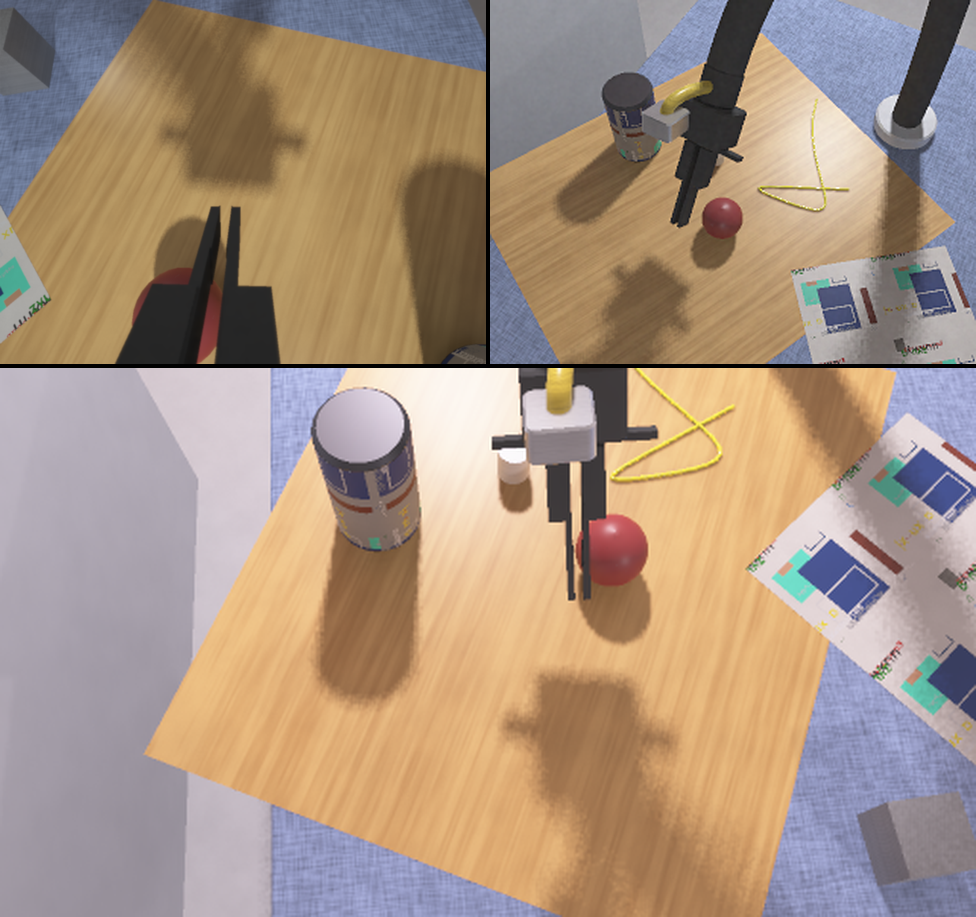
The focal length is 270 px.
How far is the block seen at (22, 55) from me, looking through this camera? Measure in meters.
0.238

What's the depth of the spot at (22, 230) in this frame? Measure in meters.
0.217

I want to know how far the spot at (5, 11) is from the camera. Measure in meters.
0.235

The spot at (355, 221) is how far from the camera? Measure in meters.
0.193

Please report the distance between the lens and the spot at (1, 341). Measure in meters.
0.191

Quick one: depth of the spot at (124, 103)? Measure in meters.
0.249

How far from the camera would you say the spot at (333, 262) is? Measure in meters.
0.185

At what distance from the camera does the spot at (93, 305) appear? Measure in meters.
0.193

